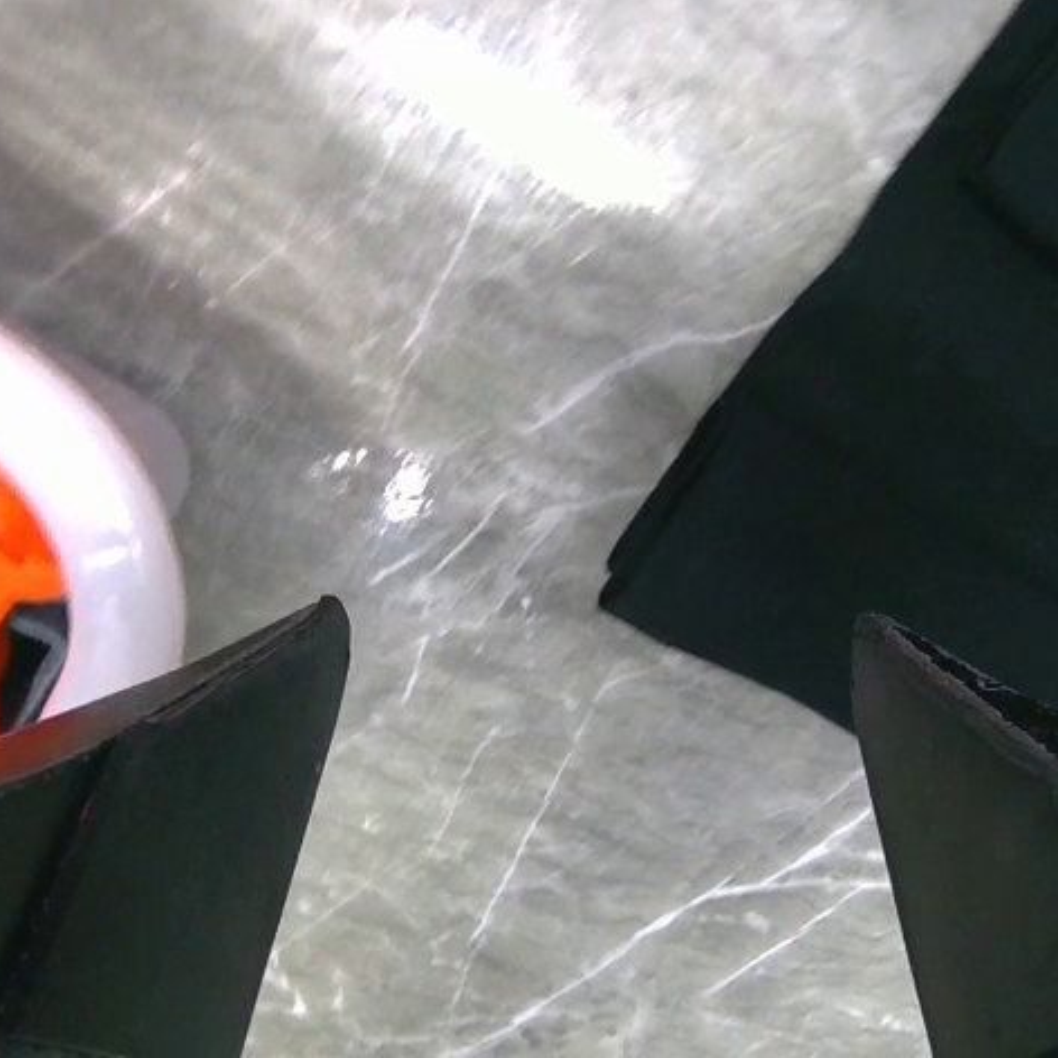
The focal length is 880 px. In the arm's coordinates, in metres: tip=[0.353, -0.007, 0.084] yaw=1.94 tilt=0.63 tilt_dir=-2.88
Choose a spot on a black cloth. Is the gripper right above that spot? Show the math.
Black cloth: at (956, 451)
Spot straight below the gripper: (586, 522)
Gap right in the picture ≈ 0.092 m
Gap up in the picture ≈ 0.019 m
Picture right, in the arm's axes = (cos(yaw), sin(yaw)) = (cos(1.94), sin(1.94)) = (-0.361, 0.933)
Picture up, in the arm's axes = (-sin(yaw), cos(yaw)) = (-0.933, -0.361)
Move = gap right × picture right + gap up × picture up = 0.092 × (-0.361, 0.933) + 0.019 × (-0.933, -0.361) = (-0.051, 0.079) m
New position = tip + move = (0.353, -0.007) + (-0.051, 0.079) = (0.302, 0.072) m
Distance to move = √((-0.051)² + 0.079²) = 0.094 m
Lined up (within 0.02 m)? 0.094 ≥ 0.02, so no
